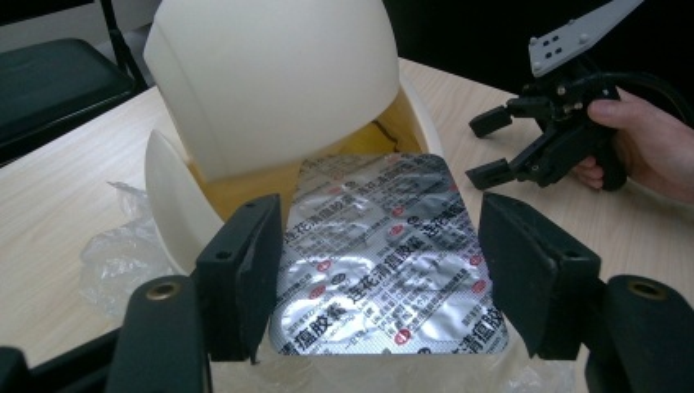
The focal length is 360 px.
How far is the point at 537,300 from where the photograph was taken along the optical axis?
0.073 metres

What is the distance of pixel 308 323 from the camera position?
83 mm

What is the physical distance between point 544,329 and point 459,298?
20 millimetres

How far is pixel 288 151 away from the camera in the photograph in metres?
0.120

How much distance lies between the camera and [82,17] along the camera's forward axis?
1280 mm

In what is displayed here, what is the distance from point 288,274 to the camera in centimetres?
9.0

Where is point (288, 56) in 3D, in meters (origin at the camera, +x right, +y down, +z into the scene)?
(-0.018, -0.043, 0.108)

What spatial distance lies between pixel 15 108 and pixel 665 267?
1126mm

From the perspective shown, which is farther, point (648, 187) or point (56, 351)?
point (648, 187)

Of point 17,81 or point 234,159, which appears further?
point 17,81

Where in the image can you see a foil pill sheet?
(385,262)

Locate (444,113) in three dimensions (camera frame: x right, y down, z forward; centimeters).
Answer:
(11.8, -10.1, 43.3)

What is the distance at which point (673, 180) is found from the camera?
0.289 m

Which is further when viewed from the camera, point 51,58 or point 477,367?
point 51,58

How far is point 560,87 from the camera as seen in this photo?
26.9 centimetres

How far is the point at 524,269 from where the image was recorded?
7.7 centimetres

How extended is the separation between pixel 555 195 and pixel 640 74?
123 millimetres

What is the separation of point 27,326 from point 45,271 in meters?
0.046
